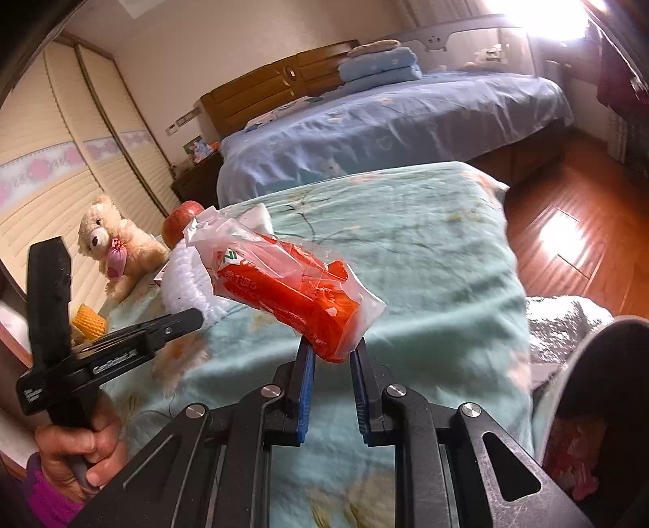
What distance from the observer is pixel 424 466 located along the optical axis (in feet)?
0.15

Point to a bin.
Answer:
(589, 407)

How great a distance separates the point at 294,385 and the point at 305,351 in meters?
0.02

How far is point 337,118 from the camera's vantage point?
0.51 m

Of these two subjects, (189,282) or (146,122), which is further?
(146,122)

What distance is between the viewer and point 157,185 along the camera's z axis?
59.02 inches

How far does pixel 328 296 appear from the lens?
111 millimetres

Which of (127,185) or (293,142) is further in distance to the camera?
(127,185)

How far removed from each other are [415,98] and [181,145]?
7.501 ft

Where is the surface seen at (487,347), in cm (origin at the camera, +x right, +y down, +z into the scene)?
(8.9, 3.9, 11.8)

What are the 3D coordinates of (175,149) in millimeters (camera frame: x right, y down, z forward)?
(-1497, -1253, 1846)

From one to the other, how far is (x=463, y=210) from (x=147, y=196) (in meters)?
1.89

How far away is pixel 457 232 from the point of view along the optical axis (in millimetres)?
189

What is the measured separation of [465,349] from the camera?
122 mm

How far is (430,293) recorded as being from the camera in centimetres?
16.2

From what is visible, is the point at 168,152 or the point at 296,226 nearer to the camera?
the point at 296,226

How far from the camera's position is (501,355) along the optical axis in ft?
0.37

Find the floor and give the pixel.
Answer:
(568, 230)

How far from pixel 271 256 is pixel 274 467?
12.3cm
